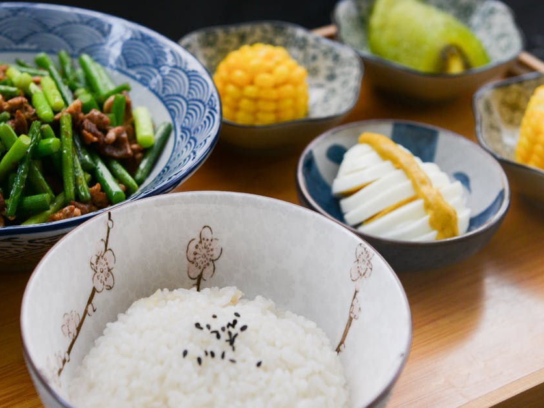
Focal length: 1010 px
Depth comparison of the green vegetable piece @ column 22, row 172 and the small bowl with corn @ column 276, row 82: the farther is the small bowl with corn.
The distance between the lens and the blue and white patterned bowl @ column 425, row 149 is 53.2cm.
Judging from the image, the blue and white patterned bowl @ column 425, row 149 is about 10.7cm long.
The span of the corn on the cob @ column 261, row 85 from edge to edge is 5.1cm.
